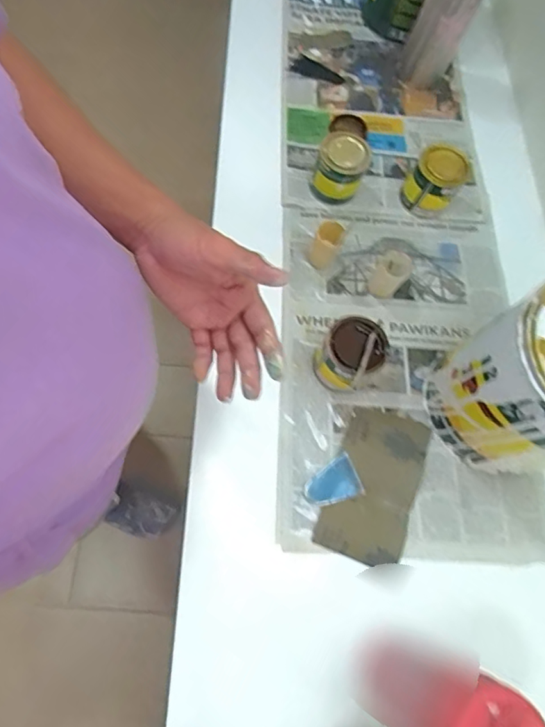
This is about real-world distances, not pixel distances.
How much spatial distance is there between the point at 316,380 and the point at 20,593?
1016 mm

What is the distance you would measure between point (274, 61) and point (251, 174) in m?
0.213

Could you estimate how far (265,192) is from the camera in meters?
0.954

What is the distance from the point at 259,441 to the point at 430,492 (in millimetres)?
202

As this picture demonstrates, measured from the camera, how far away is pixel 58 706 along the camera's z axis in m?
1.191

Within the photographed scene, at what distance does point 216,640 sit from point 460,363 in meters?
0.383

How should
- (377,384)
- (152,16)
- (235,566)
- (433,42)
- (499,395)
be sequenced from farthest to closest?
(152,16)
(433,42)
(377,384)
(235,566)
(499,395)

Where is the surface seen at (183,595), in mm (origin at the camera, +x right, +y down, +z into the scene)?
(-94, 237, 554)

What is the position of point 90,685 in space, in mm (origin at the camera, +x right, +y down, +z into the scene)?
(-405, 700, 1189)

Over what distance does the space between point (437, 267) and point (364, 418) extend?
0.245 metres

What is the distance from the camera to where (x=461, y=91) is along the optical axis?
0.806 m

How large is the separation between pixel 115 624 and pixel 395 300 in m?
1.010

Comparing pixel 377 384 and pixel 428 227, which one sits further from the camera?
pixel 428 227

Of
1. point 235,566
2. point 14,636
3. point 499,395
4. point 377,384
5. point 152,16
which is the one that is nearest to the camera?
point 499,395

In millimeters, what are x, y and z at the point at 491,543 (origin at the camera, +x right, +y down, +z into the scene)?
(237, 192, 605)

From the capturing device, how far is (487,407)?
0.528m

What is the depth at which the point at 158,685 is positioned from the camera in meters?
1.185

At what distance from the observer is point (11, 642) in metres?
1.238

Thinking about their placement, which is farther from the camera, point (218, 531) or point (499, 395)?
point (218, 531)

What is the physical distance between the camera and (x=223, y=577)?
565mm

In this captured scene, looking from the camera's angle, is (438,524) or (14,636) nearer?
(438,524)

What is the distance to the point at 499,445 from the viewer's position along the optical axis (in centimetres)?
55.1

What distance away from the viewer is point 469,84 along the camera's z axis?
83.6cm
